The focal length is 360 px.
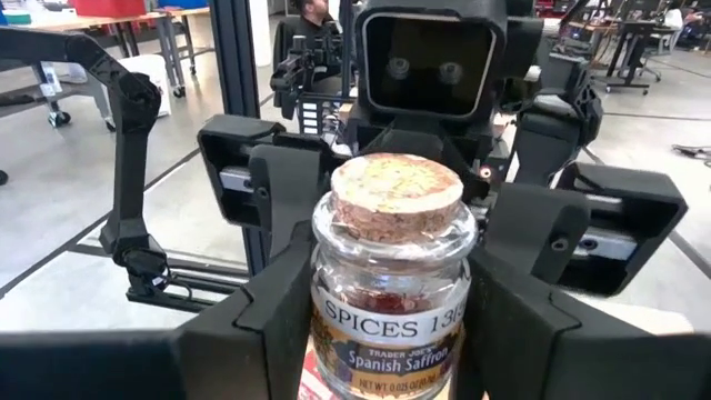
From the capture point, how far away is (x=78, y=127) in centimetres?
367.1

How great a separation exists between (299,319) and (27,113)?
5.292m

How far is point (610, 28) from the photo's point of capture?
5.064m

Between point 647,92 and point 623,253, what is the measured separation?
21.805 ft

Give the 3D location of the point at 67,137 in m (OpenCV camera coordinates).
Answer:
(-2.757, -0.579, 3.445)

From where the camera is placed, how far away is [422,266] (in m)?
0.076

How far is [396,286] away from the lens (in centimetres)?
7.8

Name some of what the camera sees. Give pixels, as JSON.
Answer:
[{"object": "cork-stoppered glass saffron jar", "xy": [391, 283]}]

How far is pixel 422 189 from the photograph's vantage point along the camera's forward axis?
0.266 ft

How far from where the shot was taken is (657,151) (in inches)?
133.52

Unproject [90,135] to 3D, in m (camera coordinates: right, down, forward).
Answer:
(-2.566, -0.608, 3.492)

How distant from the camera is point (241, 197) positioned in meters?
0.177

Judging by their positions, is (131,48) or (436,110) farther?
(131,48)

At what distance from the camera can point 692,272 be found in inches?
80.07

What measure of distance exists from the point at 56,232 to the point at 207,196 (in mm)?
907

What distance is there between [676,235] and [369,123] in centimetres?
304.1

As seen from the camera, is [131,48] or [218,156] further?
[131,48]

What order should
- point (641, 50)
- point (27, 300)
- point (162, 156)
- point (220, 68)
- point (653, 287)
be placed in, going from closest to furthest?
point (220, 68) → point (27, 300) → point (653, 287) → point (162, 156) → point (641, 50)
